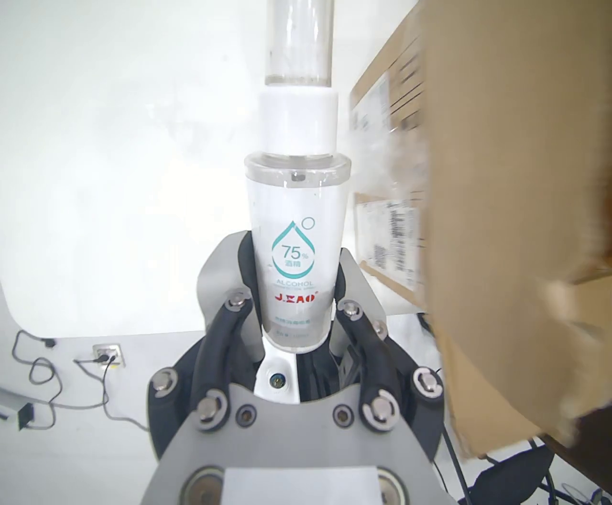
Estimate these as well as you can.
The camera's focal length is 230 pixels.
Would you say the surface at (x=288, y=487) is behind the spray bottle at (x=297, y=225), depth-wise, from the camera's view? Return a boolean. False
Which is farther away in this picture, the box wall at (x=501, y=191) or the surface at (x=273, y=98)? box wall at (x=501, y=191)
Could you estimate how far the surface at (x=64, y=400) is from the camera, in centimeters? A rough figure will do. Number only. 95
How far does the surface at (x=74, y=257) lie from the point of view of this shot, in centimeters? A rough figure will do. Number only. 29
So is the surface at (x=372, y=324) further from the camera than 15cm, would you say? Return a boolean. False
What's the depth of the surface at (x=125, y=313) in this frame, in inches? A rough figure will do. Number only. 13
